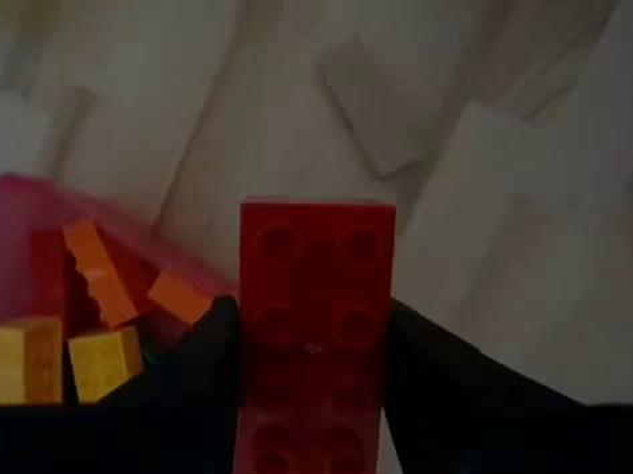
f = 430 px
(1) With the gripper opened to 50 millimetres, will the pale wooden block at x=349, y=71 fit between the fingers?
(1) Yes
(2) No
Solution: (1) Yes
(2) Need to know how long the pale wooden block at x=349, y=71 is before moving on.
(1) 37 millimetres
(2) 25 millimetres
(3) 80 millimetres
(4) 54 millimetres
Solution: (3) 80 millimetres
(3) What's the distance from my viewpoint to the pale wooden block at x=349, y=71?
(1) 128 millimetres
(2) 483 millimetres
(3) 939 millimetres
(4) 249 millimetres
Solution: (4) 249 millimetres
